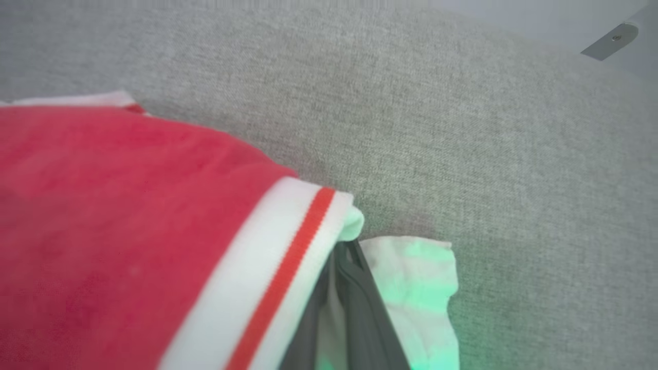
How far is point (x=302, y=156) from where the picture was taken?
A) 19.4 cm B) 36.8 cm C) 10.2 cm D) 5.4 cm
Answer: C) 10.2 cm
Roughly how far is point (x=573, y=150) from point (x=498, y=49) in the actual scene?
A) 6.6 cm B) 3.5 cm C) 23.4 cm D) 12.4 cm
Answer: A) 6.6 cm
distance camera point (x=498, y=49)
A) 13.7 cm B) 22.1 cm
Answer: A) 13.7 cm
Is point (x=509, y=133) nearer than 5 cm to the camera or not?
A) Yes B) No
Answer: B) No
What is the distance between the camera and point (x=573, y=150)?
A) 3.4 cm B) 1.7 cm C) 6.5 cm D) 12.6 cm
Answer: D) 12.6 cm
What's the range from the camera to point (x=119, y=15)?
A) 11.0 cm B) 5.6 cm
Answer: A) 11.0 cm
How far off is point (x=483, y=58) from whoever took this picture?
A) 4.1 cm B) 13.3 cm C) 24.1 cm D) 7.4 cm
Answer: B) 13.3 cm
